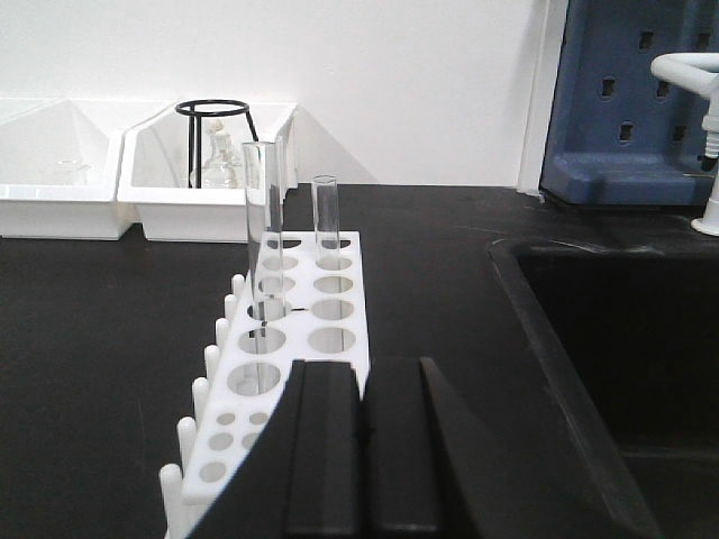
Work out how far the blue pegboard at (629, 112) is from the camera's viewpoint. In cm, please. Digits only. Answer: 71.5
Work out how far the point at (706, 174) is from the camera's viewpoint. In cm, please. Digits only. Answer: 67.6
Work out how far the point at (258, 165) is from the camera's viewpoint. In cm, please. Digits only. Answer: 27.4
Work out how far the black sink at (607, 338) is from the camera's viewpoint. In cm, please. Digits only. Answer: 63.0
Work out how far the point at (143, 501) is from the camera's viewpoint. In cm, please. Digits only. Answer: 30.1
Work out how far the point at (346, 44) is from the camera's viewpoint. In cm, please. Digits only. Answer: 71.7
